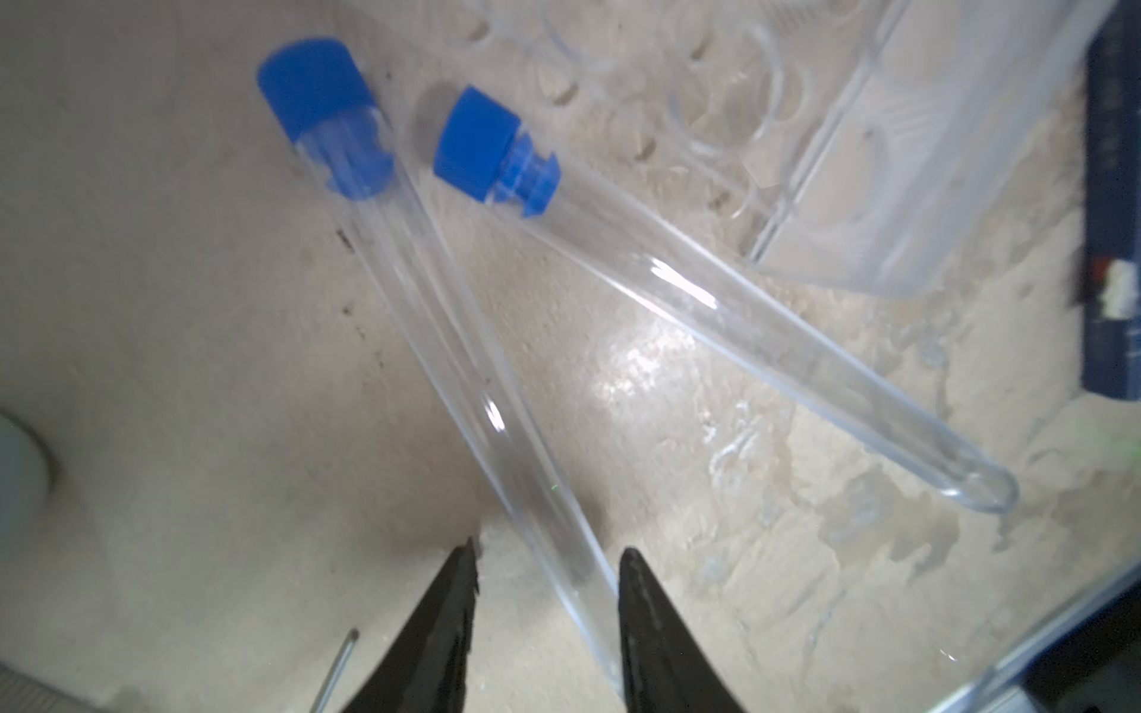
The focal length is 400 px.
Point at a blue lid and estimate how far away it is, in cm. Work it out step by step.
Pixel: (311, 82)
Endpoints: (290, 44), (330, 118)
Span in the image = √((330 − 290)² + (118 − 44)²) = 84 px
True span ≈ 1.4 cm
Depth = focal length × true span ÷ span in the image = 400 × 1.4 ÷ 84 = 6.7 cm
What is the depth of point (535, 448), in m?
0.10
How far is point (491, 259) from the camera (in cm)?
8.4
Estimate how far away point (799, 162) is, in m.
0.09
